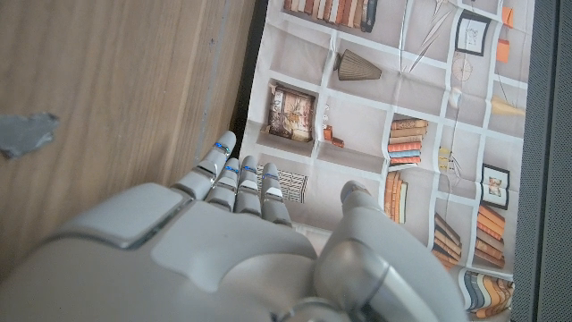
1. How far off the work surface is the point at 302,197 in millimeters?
It's 212 mm up.
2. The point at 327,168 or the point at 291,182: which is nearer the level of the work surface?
The point at 291,182 is lower.
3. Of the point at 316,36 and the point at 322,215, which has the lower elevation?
It's the point at 316,36.
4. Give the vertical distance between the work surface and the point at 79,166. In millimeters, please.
Its height is 0 mm.
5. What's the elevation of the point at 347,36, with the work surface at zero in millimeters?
Its height is 259 mm.
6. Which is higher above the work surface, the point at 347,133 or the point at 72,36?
It's the point at 347,133.
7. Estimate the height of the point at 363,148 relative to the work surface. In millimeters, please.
It's 358 mm up.
